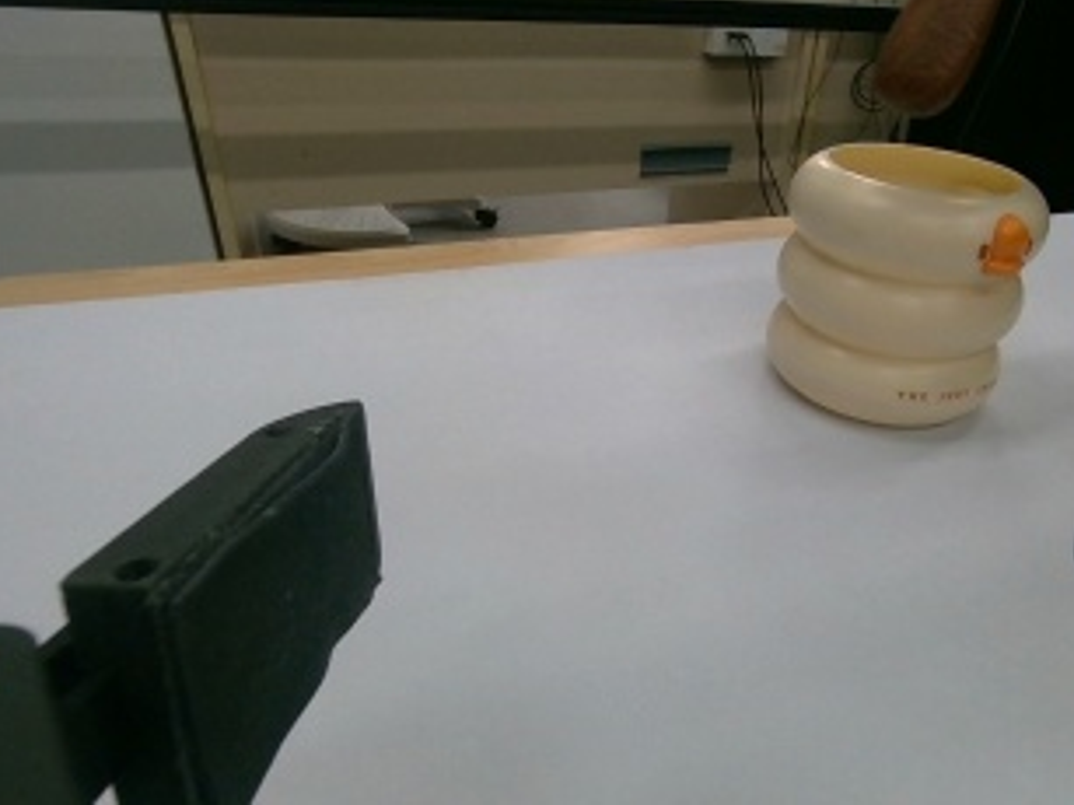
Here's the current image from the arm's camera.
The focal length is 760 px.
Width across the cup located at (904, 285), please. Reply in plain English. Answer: roughly 9.7 cm
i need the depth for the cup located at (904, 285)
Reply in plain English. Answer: 29.1 cm, roughly.
